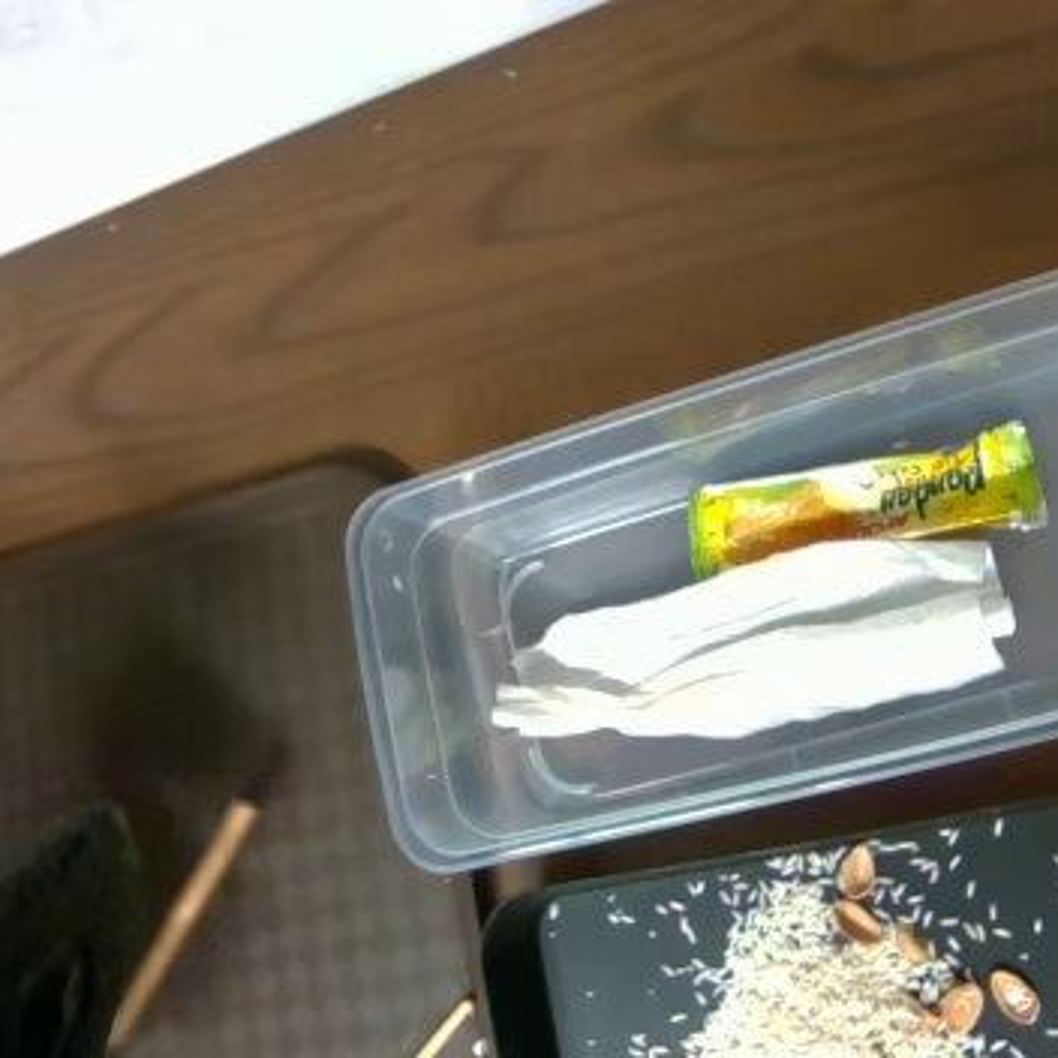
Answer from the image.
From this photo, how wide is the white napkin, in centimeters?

6.0 centimetres

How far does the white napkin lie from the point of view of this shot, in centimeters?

35.8 centimetres

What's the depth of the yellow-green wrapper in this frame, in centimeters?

36.4 centimetres

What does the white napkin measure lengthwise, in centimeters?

19.4 centimetres

